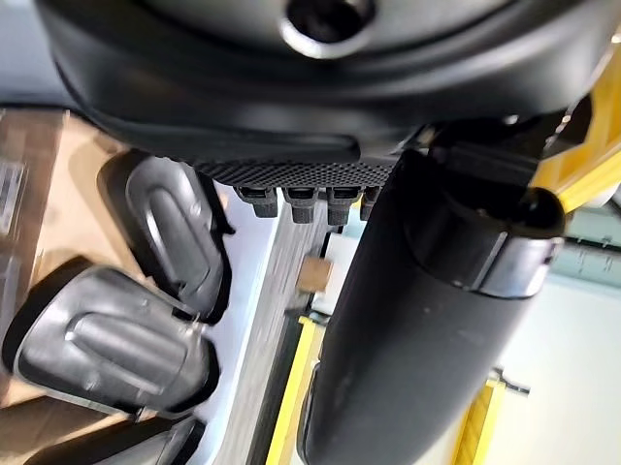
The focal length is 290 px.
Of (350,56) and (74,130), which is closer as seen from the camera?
(350,56)

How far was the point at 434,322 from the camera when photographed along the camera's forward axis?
5.7 cm

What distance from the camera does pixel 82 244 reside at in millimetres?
300

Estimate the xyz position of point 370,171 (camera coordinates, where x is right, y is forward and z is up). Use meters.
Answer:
(0.013, 0.084, 0.021)

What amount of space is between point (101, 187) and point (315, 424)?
0.340 meters

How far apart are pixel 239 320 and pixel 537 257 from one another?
0.522 meters

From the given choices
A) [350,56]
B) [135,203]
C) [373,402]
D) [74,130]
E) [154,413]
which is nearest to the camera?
[350,56]

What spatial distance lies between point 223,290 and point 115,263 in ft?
0.612

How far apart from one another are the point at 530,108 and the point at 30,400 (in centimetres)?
46.0

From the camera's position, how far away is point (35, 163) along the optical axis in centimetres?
26.8

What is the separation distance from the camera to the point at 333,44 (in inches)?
1.70

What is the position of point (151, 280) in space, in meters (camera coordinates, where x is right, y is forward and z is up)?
(-0.221, 0.373, -0.045)

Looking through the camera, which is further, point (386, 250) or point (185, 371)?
point (185, 371)

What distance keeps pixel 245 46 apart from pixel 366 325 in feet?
0.177

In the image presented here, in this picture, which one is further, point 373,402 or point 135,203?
point 135,203

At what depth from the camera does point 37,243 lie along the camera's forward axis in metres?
0.264

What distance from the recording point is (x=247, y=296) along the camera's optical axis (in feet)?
1.704

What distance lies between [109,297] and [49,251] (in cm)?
6.9

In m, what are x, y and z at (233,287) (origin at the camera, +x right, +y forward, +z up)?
(-0.162, 0.514, -0.074)

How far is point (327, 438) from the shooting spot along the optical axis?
7.8 cm

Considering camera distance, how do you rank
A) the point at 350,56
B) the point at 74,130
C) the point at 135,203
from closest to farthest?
the point at 350,56
the point at 74,130
the point at 135,203

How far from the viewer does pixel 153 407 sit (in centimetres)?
38.5

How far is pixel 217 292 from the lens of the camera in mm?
488
